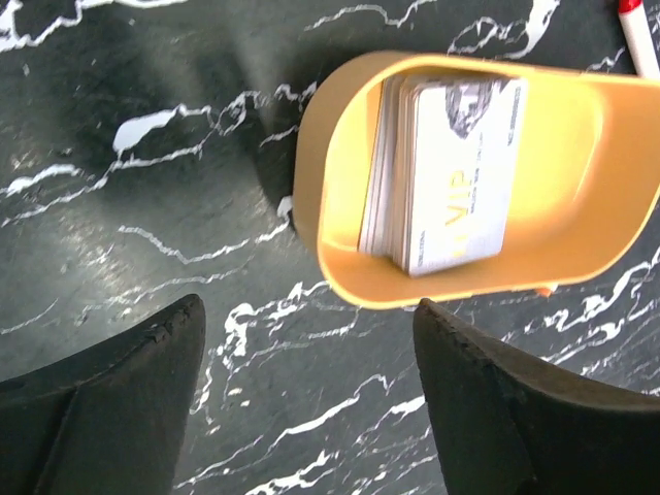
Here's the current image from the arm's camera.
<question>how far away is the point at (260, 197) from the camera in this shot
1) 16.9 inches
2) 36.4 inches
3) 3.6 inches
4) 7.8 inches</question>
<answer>4</answer>
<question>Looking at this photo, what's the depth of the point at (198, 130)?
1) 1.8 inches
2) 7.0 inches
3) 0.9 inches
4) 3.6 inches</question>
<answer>2</answer>
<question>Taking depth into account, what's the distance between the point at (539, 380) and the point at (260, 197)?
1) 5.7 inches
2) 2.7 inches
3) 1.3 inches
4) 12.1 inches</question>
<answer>1</answer>
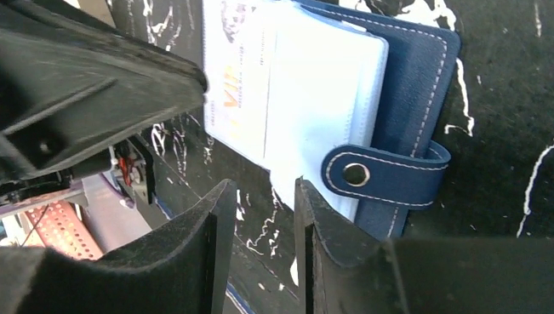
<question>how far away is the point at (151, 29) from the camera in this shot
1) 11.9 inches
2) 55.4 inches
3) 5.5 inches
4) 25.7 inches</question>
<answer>1</answer>
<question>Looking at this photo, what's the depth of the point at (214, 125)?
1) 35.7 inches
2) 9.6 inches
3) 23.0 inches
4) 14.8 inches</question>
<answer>2</answer>
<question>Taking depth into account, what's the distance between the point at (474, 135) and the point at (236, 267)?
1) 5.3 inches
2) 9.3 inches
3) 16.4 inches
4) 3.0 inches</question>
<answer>2</answer>
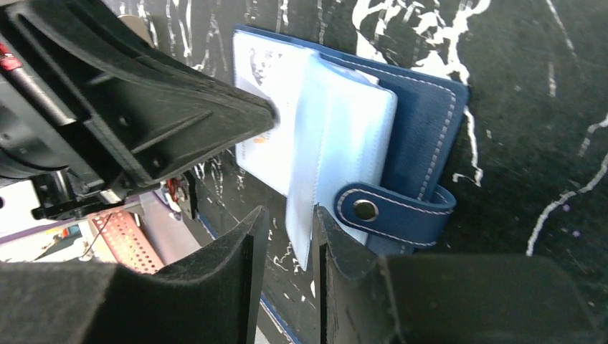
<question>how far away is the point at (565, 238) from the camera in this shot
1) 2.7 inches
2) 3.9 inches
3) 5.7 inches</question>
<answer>2</answer>
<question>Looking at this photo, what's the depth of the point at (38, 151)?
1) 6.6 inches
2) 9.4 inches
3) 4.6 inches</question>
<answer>1</answer>
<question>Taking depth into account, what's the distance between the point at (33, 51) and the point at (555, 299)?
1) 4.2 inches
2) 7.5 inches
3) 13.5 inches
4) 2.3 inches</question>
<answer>2</answer>
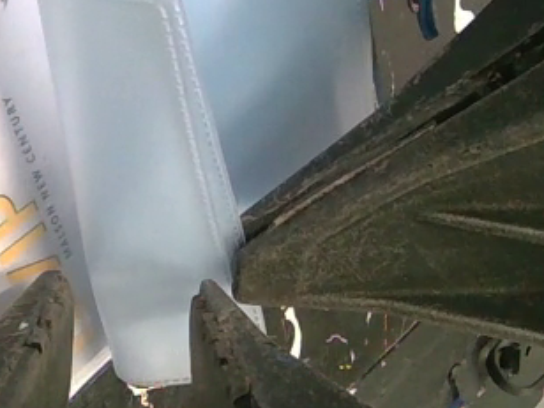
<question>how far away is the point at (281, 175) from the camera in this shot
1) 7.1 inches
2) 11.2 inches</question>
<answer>1</answer>
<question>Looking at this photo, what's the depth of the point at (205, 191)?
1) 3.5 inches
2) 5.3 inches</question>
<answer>2</answer>
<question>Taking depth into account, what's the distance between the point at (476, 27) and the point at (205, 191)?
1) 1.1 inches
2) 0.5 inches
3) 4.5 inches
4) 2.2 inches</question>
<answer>4</answer>
